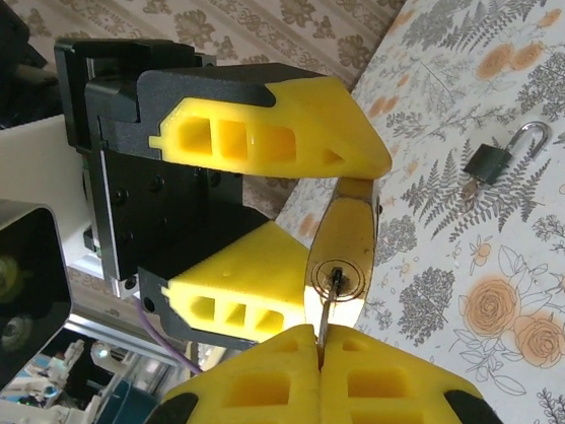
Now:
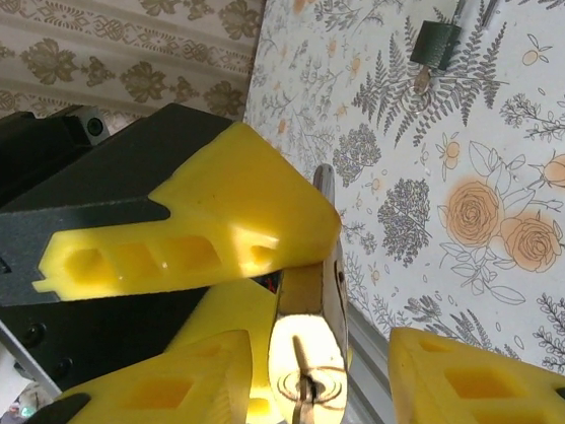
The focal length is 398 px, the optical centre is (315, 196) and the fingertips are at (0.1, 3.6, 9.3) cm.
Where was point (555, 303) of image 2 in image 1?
[553, 399]
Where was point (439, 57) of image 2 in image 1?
[489, 173]
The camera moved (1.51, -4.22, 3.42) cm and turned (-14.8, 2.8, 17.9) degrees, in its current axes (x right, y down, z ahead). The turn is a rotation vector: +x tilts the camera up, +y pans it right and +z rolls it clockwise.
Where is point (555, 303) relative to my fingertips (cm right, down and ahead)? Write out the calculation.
Same point in image 1: (553, 399)
Lens distortion: small
With the camera's turn undone = (553, 399) rotated by (14.8, -2.8, -17.9) degrees = (544, 210)
Shift in y = 210 - 303 = -93 px
Pixels from centre = 210 - 196 = 14 px
Depth = (focal length * move down - pixels from centre * move ahead) / shift = (398 * (-4.22) - 14 * 3.42) / (-93) = (-1679.56 - 47.88) / (-93) = -1727.44 / (-93) = 18.6 cm
Right of the camera: about 11.4 cm
Down from the camera: about 5.1 cm
From the fingertips = (right, down, depth) - fingertips = (11.4, 5.1, 18.6) - (0.1, 3.6, 9.3) = (11.3, 1.5, 9.3) cm
Between the fingers? no
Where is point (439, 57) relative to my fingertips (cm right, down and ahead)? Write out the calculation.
Same point in image 1: (489, 173)
Lens distortion: small
With the camera's turn undone = (489, 173) rotated by (14.8, -2.8, -17.9) degrees = (445, 16)
Shift in y = 16 - 57 = -41 px
Pixels from centre = 16 - 196 = -180 px
Depth = (focal length * move down - pixels from centre * move ahead) / shift = (398 * (-4.22) - (-180) * 3.42) / (-41) = (-1679.56 - (-615.6)) / (-41) = -1063.96 / (-41) = 26.0 cm
Right of the camera = (x - centre x) * depth / focal length = (439 - 315) * 26.0 / 398 = 8.1 cm
Down from the camera = (y - centre y) * depth / focal length = (57 - 196) * 26.0 / 398 = -9.1 cm
From the fingertips = (right, down, depth) - fingertips = (8.1, -9.1, 26.0) - (0.1, 3.6, 9.3) = (8.0, -12.7, 16.7) cm
Between the fingers? no
